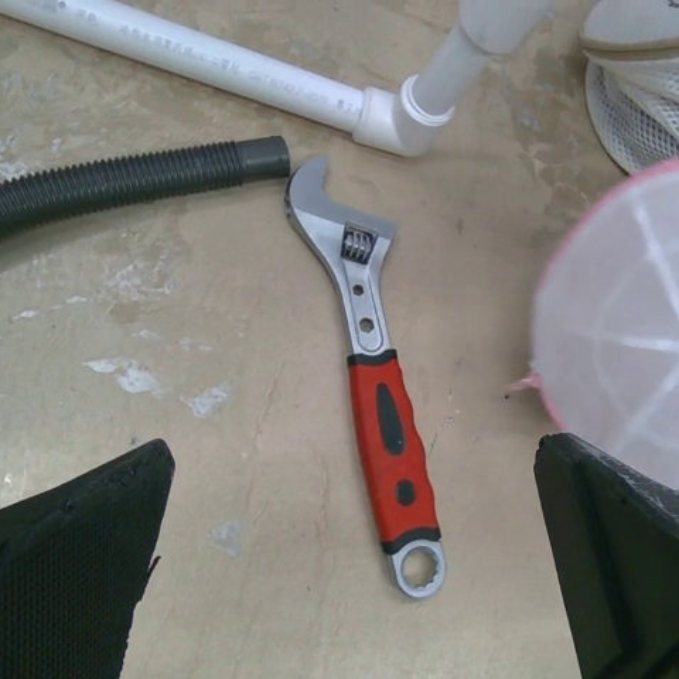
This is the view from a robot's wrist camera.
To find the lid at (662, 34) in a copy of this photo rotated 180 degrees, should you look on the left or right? left
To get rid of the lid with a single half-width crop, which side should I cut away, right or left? right
